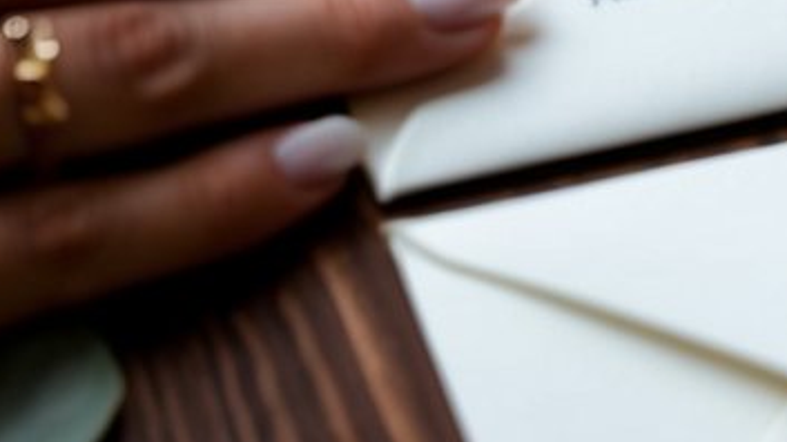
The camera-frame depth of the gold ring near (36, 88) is 18 inches.
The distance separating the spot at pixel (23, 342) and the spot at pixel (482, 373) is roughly 2 inches.
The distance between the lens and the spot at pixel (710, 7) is 19 inches.
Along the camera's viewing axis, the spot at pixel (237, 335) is 18 inches out.
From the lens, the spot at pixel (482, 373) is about 17 inches away.
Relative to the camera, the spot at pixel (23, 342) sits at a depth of 18 inches.
